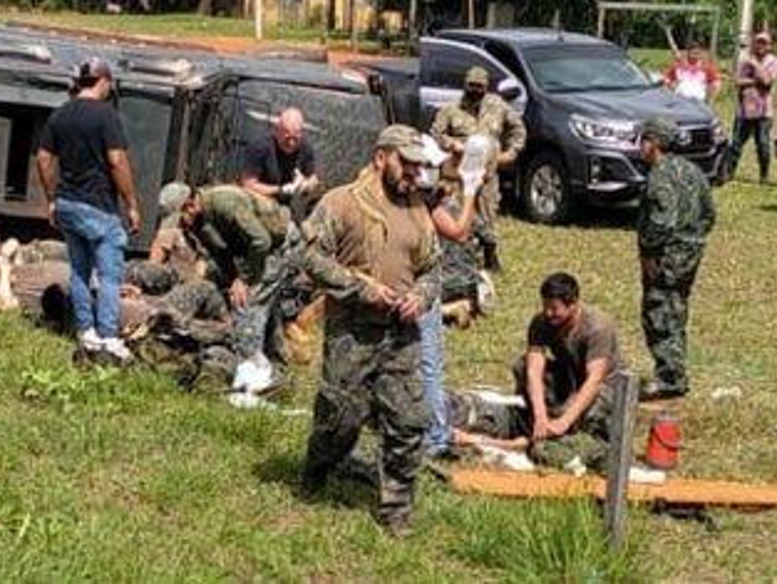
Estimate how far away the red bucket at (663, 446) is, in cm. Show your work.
Opposite edges: (667, 415), (659, 470)
Actual size ≈ 25.9 cm
Apparent size = √((667 − 659)² + (470 − 415)²) = 56 px
Focal length ≈ 1640 px
Distance from the camera = focal length × actual size / apparent size = 1640 × 25.9 / 56 = 758.5 cm
